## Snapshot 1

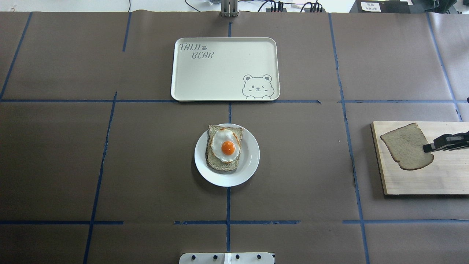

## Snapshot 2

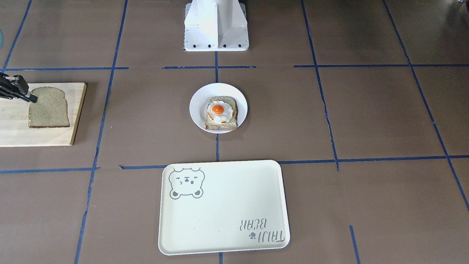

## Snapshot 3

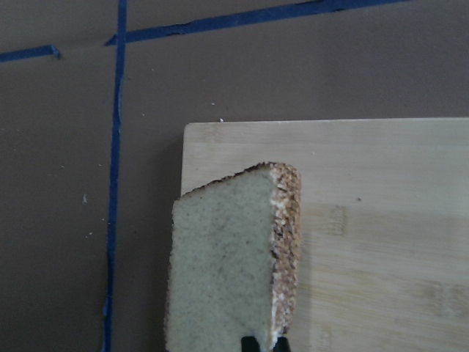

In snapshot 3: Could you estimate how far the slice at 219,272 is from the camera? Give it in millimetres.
153 mm
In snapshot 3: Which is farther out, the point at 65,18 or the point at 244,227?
the point at 65,18
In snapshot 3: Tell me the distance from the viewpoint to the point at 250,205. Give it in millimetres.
149 mm
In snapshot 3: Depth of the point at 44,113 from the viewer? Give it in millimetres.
346 mm
